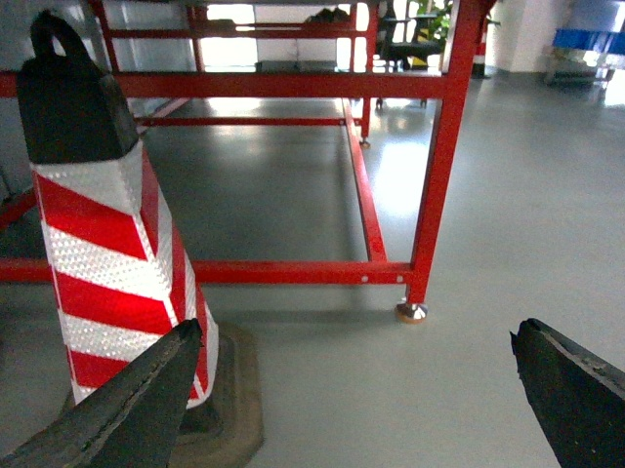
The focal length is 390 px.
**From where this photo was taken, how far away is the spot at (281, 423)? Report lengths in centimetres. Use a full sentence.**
The z-distance from the camera to the spot at (281, 423) is 71.9cm.

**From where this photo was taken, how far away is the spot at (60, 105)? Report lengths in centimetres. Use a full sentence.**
The spot at (60, 105) is at a depth of 43.2cm.

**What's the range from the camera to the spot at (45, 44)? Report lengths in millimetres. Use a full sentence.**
From where the picture was taken, the spot at (45, 44) is about 434mm away.

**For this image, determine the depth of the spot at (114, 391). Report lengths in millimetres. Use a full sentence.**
In camera coordinates, the spot at (114, 391) has a depth of 71mm.

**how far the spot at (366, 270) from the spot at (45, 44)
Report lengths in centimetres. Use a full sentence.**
The distance of the spot at (366, 270) from the spot at (45, 44) is about 67.6cm.

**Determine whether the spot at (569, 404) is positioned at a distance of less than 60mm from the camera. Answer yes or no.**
no

